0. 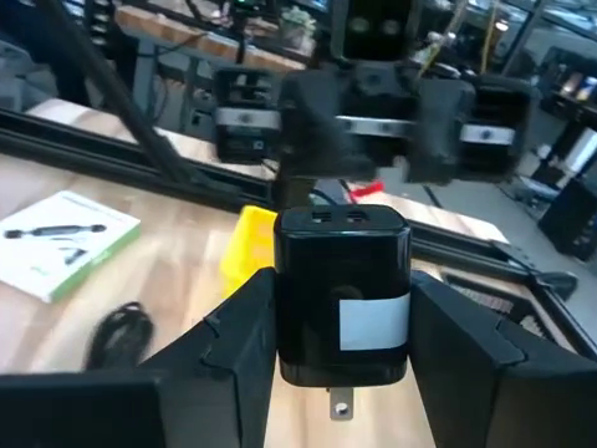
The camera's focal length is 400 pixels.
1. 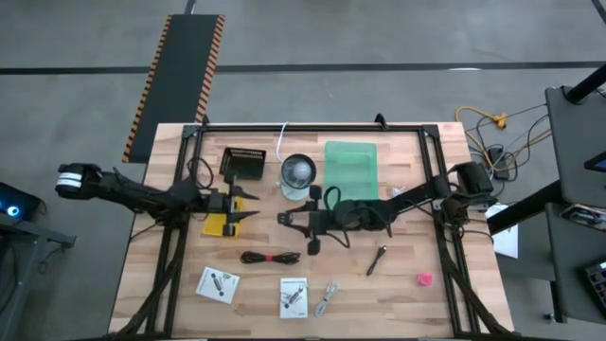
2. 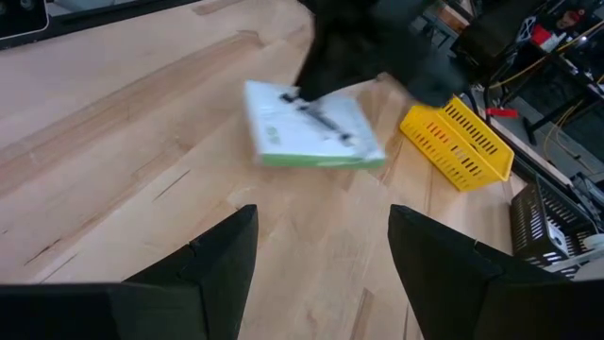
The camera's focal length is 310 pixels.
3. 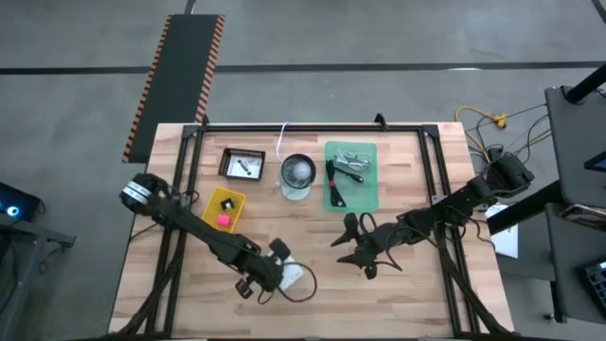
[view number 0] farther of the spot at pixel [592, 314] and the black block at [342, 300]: the spot at pixel [592, 314]
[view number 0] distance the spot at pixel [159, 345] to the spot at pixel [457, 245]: 43 centimeters
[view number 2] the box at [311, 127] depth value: 23 centimeters
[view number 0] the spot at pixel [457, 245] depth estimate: 57 centimeters
